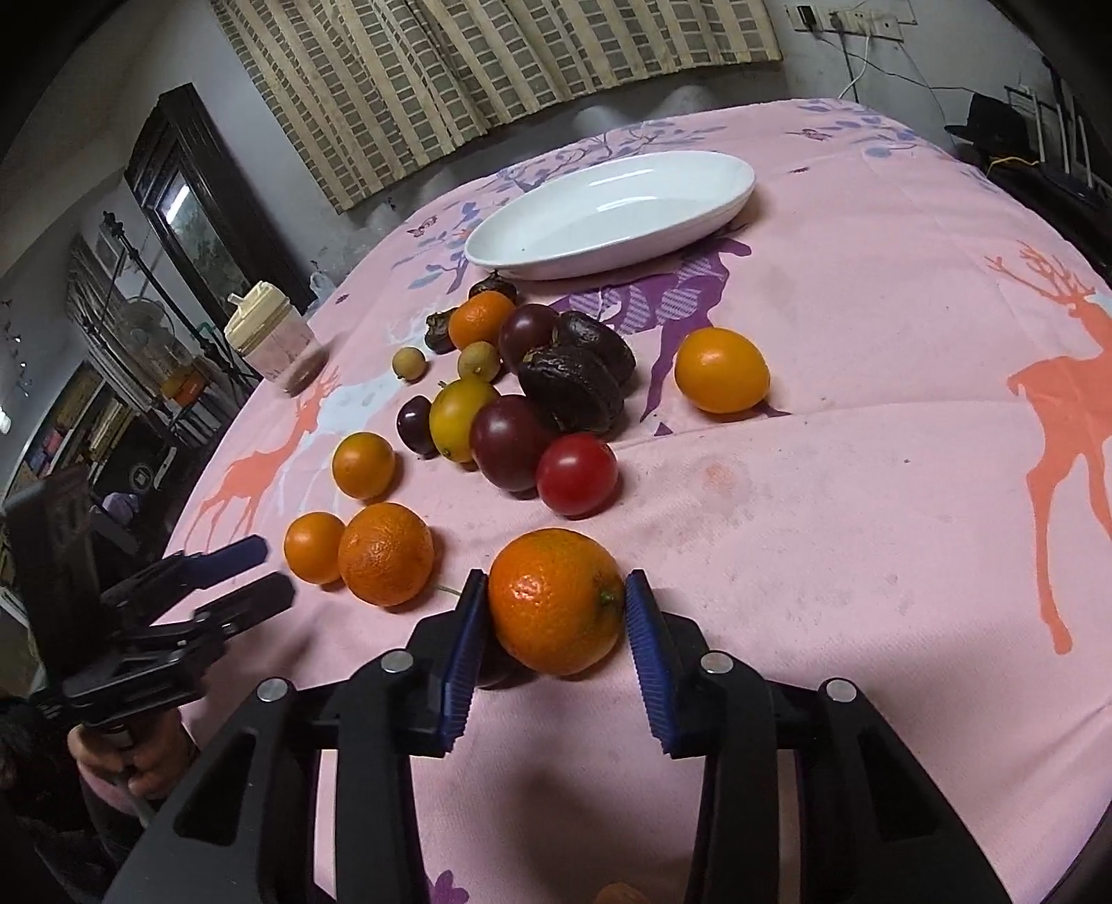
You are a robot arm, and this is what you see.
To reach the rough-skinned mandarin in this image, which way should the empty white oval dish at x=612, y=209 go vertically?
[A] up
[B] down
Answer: B
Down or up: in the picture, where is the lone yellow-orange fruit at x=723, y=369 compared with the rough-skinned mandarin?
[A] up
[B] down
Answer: A
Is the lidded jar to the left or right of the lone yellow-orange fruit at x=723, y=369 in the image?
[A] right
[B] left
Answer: B
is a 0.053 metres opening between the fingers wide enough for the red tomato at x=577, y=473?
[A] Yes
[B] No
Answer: A
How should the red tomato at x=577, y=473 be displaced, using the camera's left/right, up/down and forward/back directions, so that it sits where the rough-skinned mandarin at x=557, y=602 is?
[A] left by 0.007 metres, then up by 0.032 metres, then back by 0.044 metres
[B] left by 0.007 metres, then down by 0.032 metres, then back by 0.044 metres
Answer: B
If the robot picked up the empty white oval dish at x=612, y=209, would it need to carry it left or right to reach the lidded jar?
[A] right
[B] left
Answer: B
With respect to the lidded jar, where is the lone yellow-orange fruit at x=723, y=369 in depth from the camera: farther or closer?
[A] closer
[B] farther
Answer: A
